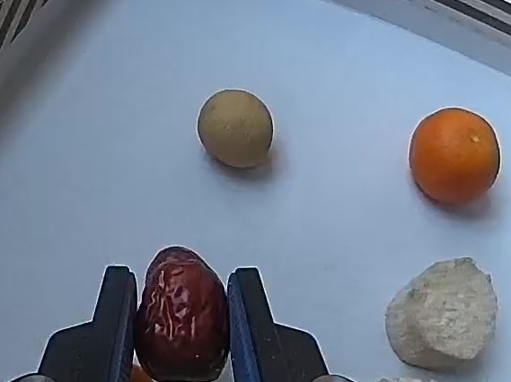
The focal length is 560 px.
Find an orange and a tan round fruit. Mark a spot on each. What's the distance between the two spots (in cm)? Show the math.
Orange: at (452, 146), depth ~ 16.7 cm
Tan round fruit: at (237, 130), depth ~ 17.1 cm
Offset in the image plane ~ 7.2 cm
Depth offset = 17.1 - 16.7 = 0.4 cm
Distance = sqrt(offset in the image plane**2 + depth offset**2) = sqrt(7.2**2 + 0.4**2) = 7.2 cm
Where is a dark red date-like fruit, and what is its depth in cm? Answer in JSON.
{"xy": [182, 332], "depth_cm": 10.8}
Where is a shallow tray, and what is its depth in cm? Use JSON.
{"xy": [48, 158], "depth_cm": 18.2}
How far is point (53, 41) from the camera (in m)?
0.206
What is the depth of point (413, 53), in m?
0.228
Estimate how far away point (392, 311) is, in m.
0.153
